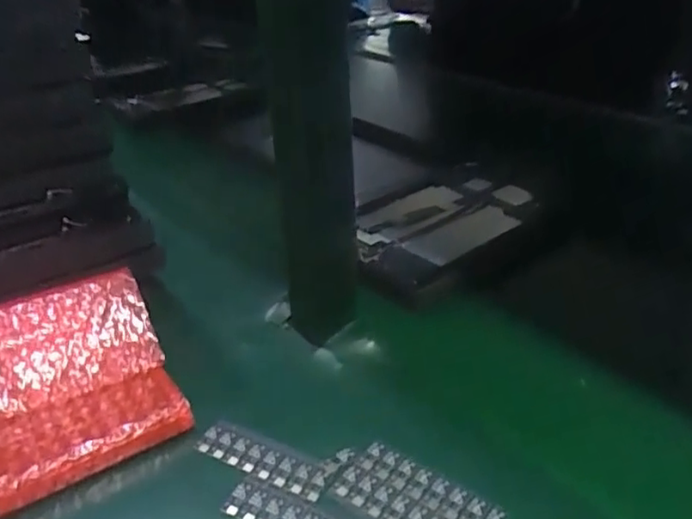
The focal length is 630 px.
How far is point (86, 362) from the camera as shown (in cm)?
43.7

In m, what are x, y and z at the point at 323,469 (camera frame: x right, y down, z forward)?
(-0.014, 0.131, 0.395)

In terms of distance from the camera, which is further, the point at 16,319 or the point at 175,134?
the point at 175,134

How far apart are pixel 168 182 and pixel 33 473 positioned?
0.577 meters

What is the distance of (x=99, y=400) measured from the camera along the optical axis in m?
0.428

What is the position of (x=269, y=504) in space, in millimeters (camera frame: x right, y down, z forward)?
(-45, 145, 374)

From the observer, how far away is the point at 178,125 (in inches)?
41.74

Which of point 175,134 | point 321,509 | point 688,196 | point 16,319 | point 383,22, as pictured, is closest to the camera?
point 321,509

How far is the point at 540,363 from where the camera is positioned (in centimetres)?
47.8

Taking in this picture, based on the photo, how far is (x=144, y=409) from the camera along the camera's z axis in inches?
16.35

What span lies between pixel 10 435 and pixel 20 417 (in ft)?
0.044

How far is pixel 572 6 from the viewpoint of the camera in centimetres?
111.8

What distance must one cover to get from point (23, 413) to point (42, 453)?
1.44 inches

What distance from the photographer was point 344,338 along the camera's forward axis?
0.496 metres

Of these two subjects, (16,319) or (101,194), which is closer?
(16,319)

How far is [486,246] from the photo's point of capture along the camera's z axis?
597 mm

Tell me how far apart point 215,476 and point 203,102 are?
2.967 feet

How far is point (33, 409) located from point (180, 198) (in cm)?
52.8

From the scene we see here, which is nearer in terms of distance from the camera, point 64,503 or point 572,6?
point 64,503

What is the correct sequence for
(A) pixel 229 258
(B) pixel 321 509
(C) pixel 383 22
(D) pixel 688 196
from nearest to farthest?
(B) pixel 321 509
(A) pixel 229 258
(D) pixel 688 196
(C) pixel 383 22

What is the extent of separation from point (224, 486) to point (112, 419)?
0.292 ft

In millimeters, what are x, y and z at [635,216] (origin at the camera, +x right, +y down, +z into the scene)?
(411, -62, 903)

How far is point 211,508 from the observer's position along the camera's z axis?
0.375m
